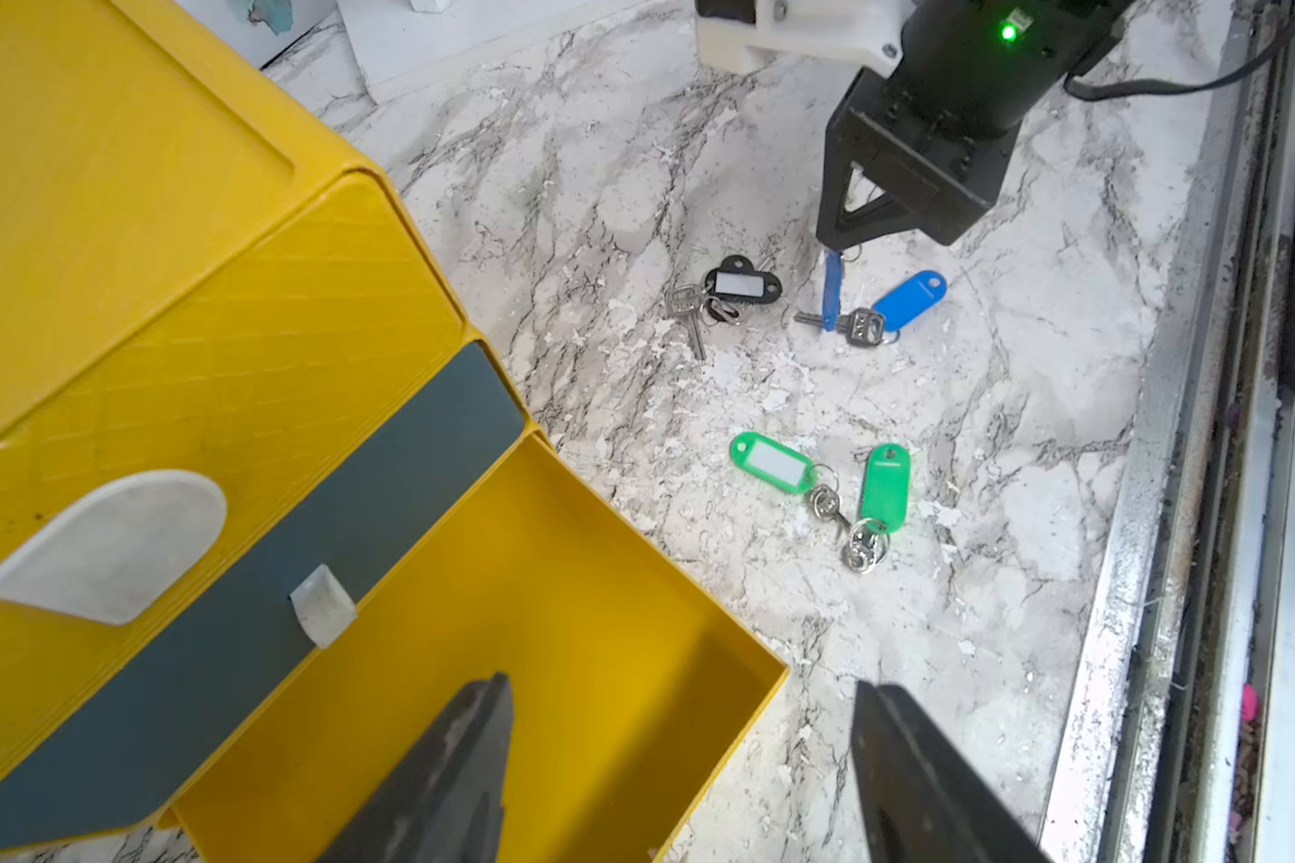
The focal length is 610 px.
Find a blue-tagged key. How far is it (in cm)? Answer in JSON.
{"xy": [917, 296], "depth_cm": 35.3}
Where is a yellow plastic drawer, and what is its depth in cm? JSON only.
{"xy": [537, 593], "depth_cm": 30.8}
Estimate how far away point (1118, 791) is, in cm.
26.0
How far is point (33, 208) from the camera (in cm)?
14.3
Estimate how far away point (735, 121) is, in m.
0.454
